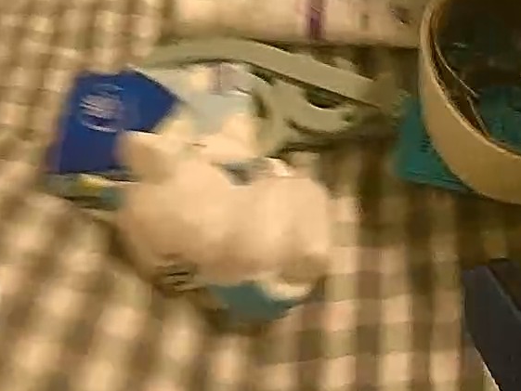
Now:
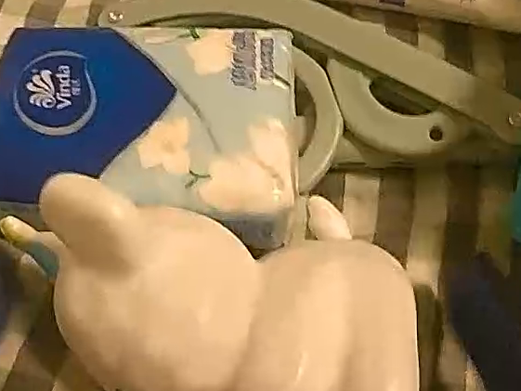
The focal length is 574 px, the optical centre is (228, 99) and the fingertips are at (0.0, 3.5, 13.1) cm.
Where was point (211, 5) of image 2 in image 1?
[195, 52]
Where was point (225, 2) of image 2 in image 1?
[204, 50]
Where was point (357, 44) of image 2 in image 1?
[293, 68]
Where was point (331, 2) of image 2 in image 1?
[275, 43]
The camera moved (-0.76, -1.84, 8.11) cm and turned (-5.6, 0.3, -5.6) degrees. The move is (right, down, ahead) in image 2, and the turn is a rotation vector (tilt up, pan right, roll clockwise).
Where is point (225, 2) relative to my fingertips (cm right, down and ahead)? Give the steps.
Match in image 1: (204, 50)
Lens distortion: small
Without the rotation = (204, 50) rotated by (5.6, -0.3, 5.6) degrees = (208, -9)
Shift in x = 208 − 225 = -17 px
Pixels from centre = 208 − 228 = -20 px
Depth = (focal length × move right − pixels from centre × move ahead) ÷ shift = (574 × (-0.76) − (-20) × 8.11) ÷ (-17) = (-436.24 − (-162.2)) ÷ (-17) = -274.04 ÷ (-17) = 16.1 cm
Right of the camera = (x − centre x) × depth ÷ focal length = (225 − 228) × 16.1 ÷ 574 = -0.1 cm
Down from the camera = (y − centre y) × depth ÷ focal length = (2 − 99) × 16.1 ÷ 574 = -2.7 cm
Offset = (right, down, depth) − fingertips = (-0.1, -2.7, 16.1) − (0.0, 3.5, 13.1) = (-0.1, -6.2, 3.0) cm
Between the fingers? no
